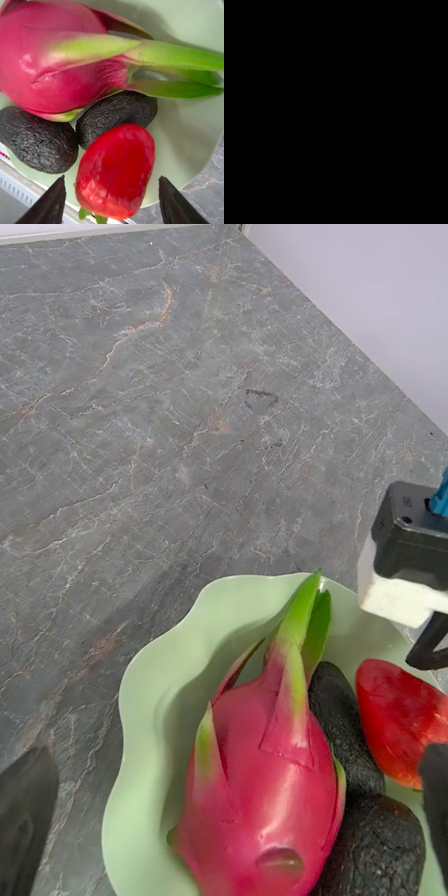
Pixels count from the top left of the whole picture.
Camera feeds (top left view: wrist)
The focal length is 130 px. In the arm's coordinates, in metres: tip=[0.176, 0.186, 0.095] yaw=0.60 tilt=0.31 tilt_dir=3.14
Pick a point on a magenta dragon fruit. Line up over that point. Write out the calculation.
Magenta dragon fruit: pixel (47, 62)
Where the gripper would land: (110, 185)
Gap right in the picture ≈ -0.034 m
Gap up in the picture ≈ 0.078 m
Picture right, in the arm's axes = (cos(yaw), sin(yaw)) = (cos(0.60), sin(0.60)) = (0.825, 0.565)
Picture up, in the arm's axes = (-sin(yaw), cos(yaw)) = (-0.565, 0.825)
Move = gap right * picture right + gap up * picture up = -0.034 * (0.825, 0.565) + 0.078 * (-0.565, 0.825) = (-0.072, 0.045) m
New position = tip + move = (0.176, 0.186) + (-0.072, 0.045) = (0.104, 0.231) m
Length of the move = sqrt((-0.072)^2 + 0.045^2) = 0.085 m
Already lined up (within 0.02 m)? 0.085 >= 0.02, so no
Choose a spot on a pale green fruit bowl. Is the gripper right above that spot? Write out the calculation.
Pale green fruit bowl: pixel (186, 138)
Where the gripper would land: (110, 185)
Gap right in the picture ≈ 0.054 m
Gap up in the picture ≈ 0.025 m
Picture right, in the arm's axes = (cos(yaw), sin(yaw)) = (cos(0.60), sin(0.60)) = (0.825, 0.565)
Picture up, in the arm's axes = (-sin(yaw), cos(yaw)) = (-0.565, 0.825)
Move = gap right * picture right + gap up * picture up = 0.054 * (0.825, 0.565) + 0.025 * (-0.565, 0.825) = (0.030, 0.051) m
New position = tip + move = (0.176, 0.186) + (0.030, 0.051) = (0.206, 0.237) m
Length of the move = sqrt(0.030^2 + 0.051^2) = 0.059 m
Lined up (within 0.02 m)? 0.059 >= 0.02, so no
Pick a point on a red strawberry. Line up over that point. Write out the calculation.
Red strawberry: pixel (115, 169)
Where the gripper would land: (110, 185)
Gap right in the picture ≈ 0.005 m
Gap up in the picture ≈ 0.016 m
Picture right, in the arm's axes = (cos(yaw), sin(yaw)) = (cos(0.60), sin(0.60)) = (0.825, 0.565)
Picture up, in the arm's axes = (-sin(yaw), cos(yaw)) = (-0.565, 0.825)
Move = gap right * picture right + gap up * picture up = 0.005 * (0.825, 0.565) + 0.016 * (-0.565, 0.825) = (-0.005, 0.016) m
New position = tip + move = (0.176, 0.186) + (-0.005, 0.016) = (0.171, 0.202) m
Length of the move = sqrt((-0.005)^2 + 0.016^2) = 0.017 m
Already lined up (within 0.02 m)? 0.017 < 0.02, so yes
